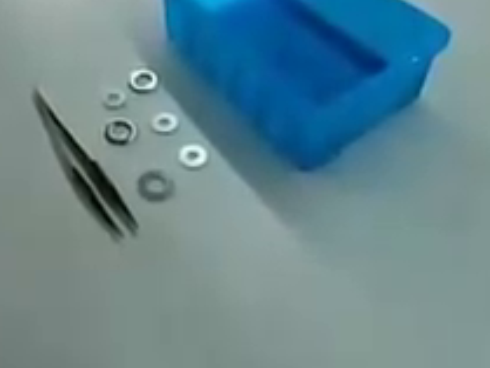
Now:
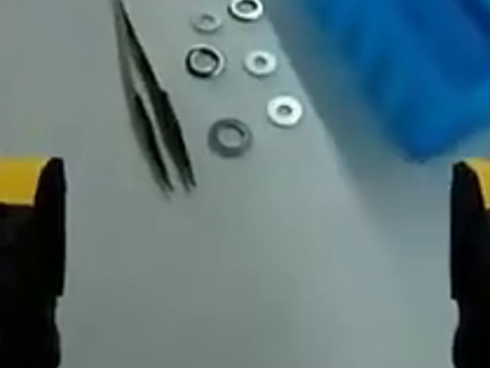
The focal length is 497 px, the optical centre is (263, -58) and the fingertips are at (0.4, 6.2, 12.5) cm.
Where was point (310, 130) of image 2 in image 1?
[217, 166]
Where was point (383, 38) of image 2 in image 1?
[260, 81]
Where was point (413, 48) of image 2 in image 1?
[285, 83]
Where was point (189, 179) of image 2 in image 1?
[132, 225]
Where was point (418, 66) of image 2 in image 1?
[291, 98]
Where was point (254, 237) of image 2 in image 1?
[193, 258]
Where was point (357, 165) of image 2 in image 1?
[260, 186]
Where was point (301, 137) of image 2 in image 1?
[210, 173]
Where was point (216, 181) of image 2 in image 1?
[152, 222]
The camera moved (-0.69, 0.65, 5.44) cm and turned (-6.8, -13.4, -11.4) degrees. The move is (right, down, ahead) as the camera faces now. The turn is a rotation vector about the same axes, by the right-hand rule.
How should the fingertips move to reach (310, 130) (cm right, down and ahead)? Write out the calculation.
Match in image 1: (217, 166)
Lens distortion: too large to triangulate
Depth by eye ≈ 21.2 cm
Right of the camera ≈ 2.1 cm
Down from the camera ≈ 8.4 cm
Offset = (right, down, depth) - fingertips = (2.1, 8.4, 21.2) - (0.4, 6.2, 12.5) = (1.7, 2.2, 8.7) cm
Between the fingers? no
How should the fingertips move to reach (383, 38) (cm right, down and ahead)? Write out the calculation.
Match in image 1: (260, 81)
Lens distortion: too large to triangulate
Depth by eye ≈ 21.1 cm
Right of the camera ≈ 5.3 cm
Down from the camera ≈ 4.2 cm
Offset = (right, down, depth) - fingertips = (5.3, 4.2, 21.1) - (0.4, 6.2, 12.5) = (4.9, -2.0, 8.6) cm
Between the fingers? no
